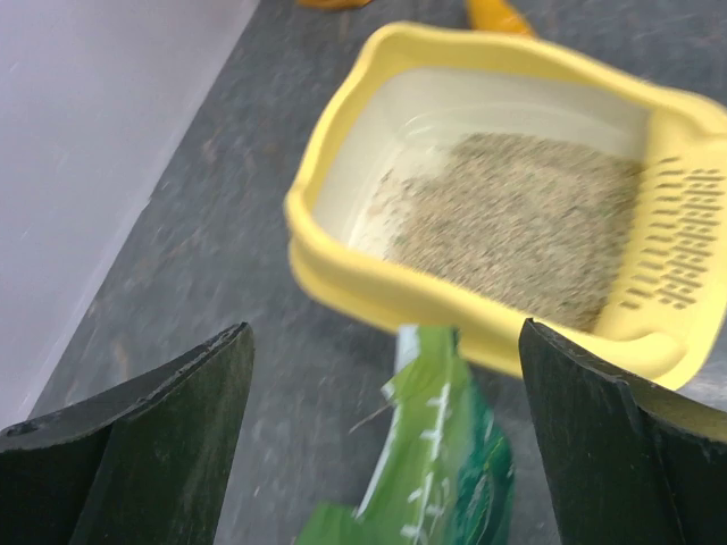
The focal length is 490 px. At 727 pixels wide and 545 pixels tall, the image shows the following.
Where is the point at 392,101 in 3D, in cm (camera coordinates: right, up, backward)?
(3.2, 18.3, -52.3)

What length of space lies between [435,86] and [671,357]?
332mm

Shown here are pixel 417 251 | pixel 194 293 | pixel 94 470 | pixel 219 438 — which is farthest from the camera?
pixel 194 293

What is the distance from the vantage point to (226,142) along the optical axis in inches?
25.75

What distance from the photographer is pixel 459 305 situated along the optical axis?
0.34 m

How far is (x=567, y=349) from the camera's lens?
115 mm

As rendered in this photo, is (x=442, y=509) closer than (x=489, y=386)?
Yes

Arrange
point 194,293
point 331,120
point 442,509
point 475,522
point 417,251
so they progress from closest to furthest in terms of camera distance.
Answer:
point 442,509 < point 475,522 < point 331,120 < point 417,251 < point 194,293

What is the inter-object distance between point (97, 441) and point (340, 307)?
0.35 m

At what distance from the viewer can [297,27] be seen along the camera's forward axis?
27.61 inches

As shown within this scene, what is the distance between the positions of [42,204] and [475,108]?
483 mm

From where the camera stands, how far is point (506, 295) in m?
0.46

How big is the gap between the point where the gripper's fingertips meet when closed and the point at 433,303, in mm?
208

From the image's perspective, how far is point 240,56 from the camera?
713 mm

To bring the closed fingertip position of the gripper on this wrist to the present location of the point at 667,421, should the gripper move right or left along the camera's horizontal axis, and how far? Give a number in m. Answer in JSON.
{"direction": "right", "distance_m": 0.041}

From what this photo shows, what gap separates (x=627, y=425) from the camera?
80mm

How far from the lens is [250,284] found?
56.0 centimetres

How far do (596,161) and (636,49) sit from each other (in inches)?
6.34

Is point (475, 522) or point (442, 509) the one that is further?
point (475, 522)

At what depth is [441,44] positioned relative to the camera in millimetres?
440

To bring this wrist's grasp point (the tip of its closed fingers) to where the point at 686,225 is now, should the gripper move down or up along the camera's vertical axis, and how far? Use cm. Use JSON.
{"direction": "up", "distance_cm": 5.5}

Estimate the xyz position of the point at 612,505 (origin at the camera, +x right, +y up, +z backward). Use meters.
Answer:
(0.045, -0.042, -0.085)

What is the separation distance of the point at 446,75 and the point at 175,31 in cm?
38.5

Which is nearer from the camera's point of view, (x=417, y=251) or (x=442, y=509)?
(x=442, y=509)

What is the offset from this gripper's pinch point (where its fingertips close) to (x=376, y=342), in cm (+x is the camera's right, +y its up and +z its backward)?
(0.6, -5.1, -34.3)

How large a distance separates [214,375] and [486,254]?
0.39 m

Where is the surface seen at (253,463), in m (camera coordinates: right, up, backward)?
(-0.106, -0.186, -0.482)
